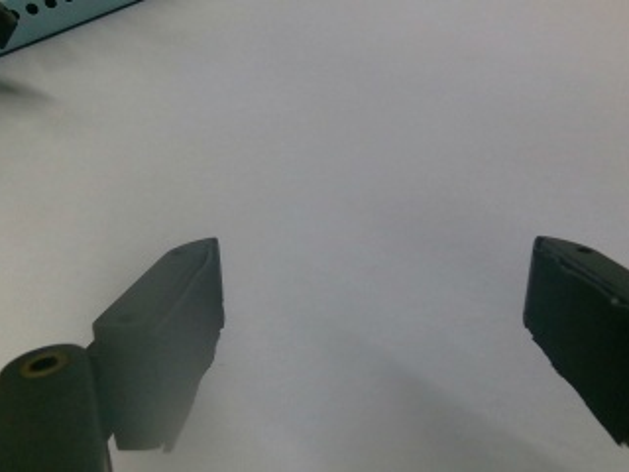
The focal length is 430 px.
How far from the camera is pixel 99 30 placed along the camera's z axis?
0.368 metres

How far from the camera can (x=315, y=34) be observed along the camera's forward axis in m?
0.322

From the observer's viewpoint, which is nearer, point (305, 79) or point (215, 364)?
point (215, 364)

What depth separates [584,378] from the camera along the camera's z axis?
7.6 centimetres

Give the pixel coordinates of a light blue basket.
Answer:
(16, 34)

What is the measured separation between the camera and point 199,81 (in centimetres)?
29.6

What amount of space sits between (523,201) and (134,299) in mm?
178

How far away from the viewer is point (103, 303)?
0.603 feet

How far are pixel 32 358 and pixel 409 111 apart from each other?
0.746 feet

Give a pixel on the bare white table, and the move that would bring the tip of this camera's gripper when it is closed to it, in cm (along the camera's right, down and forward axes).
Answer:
(392,126), offset (3.0, -6.8, 12.9)

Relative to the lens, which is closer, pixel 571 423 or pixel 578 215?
pixel 571 423

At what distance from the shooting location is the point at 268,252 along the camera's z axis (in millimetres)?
192

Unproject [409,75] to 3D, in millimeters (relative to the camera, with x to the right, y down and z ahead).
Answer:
(62, -104, 273)

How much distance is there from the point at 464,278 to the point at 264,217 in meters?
0.096

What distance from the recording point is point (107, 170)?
9.53 inches

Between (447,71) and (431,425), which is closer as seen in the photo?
(431,425)

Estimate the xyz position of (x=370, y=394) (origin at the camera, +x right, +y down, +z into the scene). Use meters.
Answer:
(0.020, 0.055, 0.146)

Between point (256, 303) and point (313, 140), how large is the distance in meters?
0.106

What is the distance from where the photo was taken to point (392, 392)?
0.146 metres
